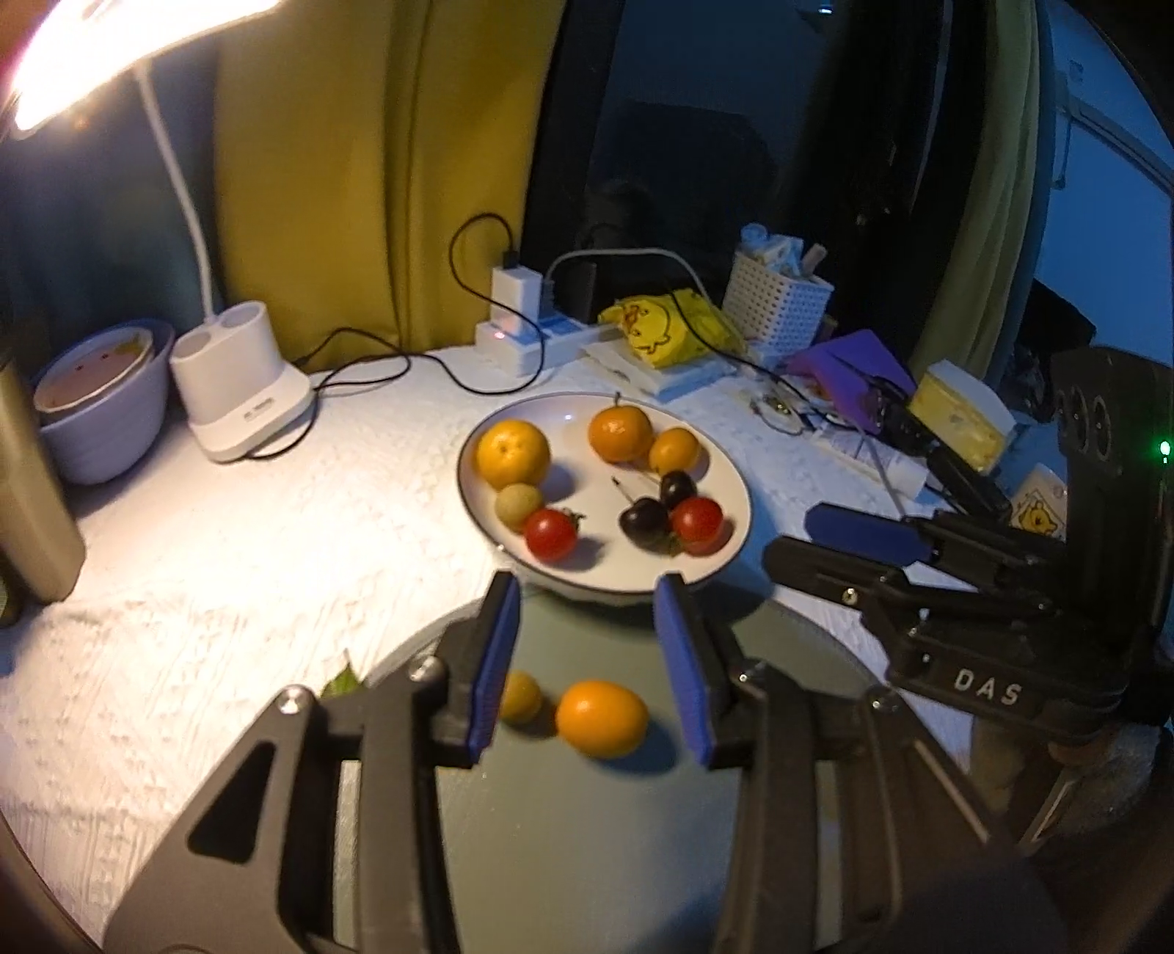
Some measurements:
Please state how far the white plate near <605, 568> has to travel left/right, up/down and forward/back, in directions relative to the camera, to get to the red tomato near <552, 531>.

left: 0.028 meters, up: 0.022 meters and back: 0.014 meters

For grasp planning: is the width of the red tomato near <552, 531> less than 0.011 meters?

no

